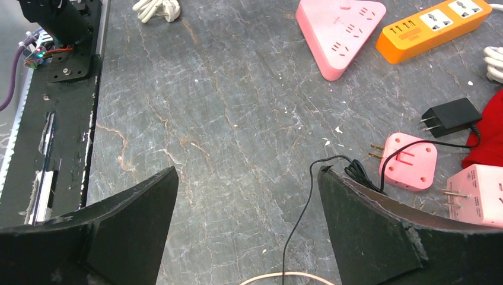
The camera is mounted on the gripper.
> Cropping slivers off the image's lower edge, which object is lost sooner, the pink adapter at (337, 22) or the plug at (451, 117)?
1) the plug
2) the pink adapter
1
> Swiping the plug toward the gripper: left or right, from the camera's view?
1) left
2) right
1
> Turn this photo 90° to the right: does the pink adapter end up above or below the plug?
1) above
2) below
1
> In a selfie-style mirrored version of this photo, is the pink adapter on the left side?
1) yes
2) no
1
